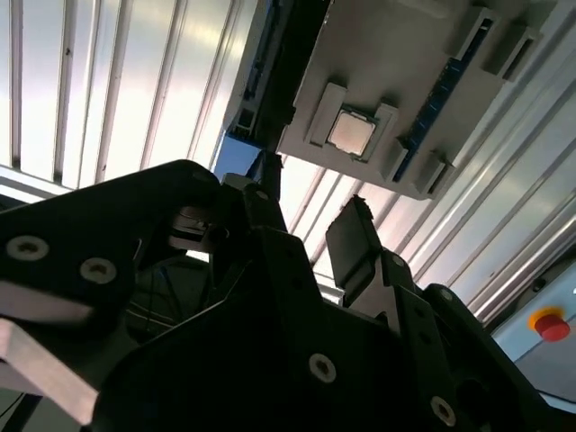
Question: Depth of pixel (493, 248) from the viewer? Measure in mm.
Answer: ~388 mm

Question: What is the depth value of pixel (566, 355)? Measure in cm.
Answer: ~42.2 cm

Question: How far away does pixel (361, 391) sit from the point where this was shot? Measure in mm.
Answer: ~71 mm

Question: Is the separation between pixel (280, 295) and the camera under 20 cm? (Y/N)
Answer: Y

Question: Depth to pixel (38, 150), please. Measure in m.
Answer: ~0.343 m

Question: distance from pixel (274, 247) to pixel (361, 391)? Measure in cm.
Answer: ~3.7 cm

